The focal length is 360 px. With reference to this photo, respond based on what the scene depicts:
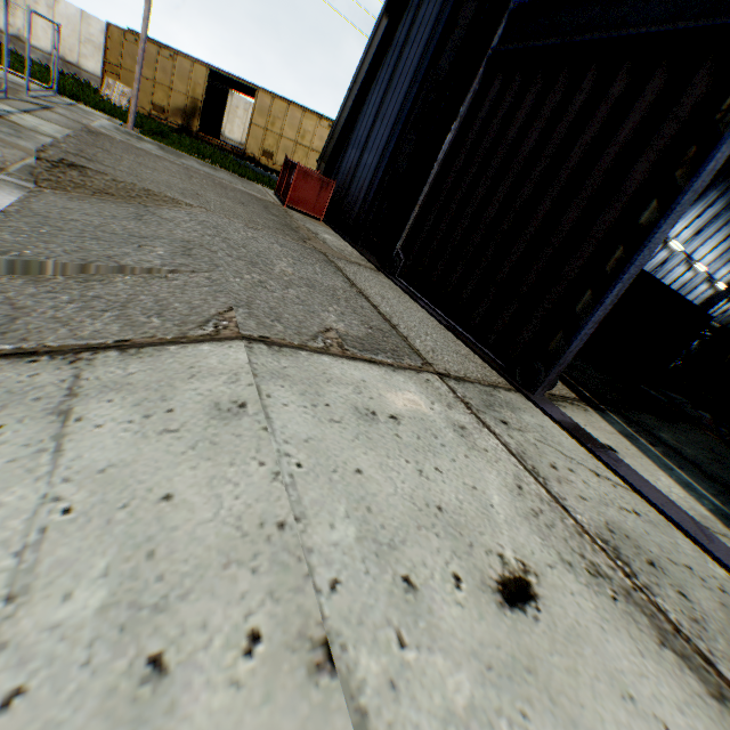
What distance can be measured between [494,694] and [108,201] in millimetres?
6941

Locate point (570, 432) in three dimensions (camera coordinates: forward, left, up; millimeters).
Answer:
(4328, -2441, -805)

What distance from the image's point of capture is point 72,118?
1113cm

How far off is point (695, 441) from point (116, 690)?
9.35 metres

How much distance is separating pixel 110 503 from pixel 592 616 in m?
2.57

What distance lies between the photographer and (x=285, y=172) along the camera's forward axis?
11.2 m

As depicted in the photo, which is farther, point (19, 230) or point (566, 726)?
point (19, 230)

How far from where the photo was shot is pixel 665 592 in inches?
98.4

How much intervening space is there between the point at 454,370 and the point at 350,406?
2.20 metres

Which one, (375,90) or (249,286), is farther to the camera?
(375,90)

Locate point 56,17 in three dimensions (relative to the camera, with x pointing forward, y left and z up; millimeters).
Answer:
(20953, 17712, 19938)

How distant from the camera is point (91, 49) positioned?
72.6ft

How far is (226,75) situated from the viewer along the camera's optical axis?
62.7ft

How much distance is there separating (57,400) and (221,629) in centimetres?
170

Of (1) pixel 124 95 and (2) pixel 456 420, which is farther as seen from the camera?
(1) pixel 124 95

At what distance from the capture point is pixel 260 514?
173cm

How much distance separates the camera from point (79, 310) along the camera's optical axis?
9.84ft

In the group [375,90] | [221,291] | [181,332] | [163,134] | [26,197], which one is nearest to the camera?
[181,332]

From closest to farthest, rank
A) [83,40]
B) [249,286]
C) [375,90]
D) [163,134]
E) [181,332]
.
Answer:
[181,332]
[249,286]
[375,90]
[163,134]
[83,40]

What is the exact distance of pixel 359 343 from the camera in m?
4.00

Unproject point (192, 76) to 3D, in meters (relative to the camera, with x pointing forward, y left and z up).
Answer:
(19.16, 9.07, 15.12)

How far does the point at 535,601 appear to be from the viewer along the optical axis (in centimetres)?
194

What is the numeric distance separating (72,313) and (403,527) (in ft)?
10.0
